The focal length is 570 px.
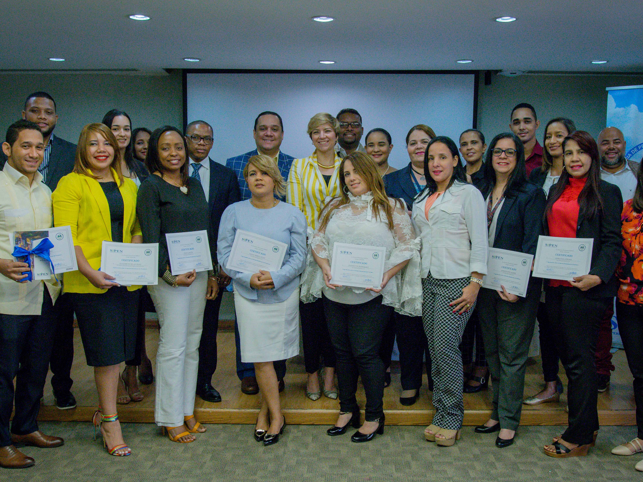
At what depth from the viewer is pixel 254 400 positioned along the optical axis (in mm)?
3564

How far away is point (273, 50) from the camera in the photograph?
459 cm

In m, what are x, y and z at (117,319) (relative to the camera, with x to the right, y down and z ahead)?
(-1.03, 0.40, 2.94)

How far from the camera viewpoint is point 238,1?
3.30 meters

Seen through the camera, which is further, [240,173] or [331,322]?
[240,173]

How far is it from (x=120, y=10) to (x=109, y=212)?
1.39 m

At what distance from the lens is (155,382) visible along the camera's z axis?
3830 mm

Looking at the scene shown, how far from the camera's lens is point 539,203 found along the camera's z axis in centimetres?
293

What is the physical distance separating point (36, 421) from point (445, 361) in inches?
88.4

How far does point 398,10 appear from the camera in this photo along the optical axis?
3.41 meters

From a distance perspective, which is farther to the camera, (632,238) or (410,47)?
(410,47)

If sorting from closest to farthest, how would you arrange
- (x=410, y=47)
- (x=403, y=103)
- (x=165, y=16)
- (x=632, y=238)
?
1. (x=632, y=238)
2. (x=165, y=16)
3. (x=410, y=47)
4. (x=403, y=103)

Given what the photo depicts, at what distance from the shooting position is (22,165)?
9.35 ft

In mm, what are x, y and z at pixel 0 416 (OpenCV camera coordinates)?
(-1605, 880, 2925)

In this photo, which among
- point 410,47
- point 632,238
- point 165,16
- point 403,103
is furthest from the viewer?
point 403,103

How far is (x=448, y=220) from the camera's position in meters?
2.94

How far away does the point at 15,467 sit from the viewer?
9.53 ft

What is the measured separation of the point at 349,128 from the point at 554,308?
172 centimetres

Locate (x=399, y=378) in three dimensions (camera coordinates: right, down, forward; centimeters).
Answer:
(54, 96, 397)

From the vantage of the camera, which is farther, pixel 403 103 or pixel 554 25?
pixel 403 103

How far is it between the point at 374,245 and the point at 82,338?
153 cm

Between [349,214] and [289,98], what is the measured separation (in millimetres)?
2864

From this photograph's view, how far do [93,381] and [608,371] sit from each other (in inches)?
135
